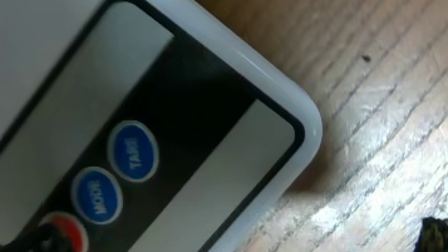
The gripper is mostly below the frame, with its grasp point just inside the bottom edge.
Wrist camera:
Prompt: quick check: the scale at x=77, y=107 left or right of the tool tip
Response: left

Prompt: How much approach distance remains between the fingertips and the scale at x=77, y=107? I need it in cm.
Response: 0.7

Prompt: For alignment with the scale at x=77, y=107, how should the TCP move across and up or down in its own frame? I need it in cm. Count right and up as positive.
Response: [-3.5, 3.4]

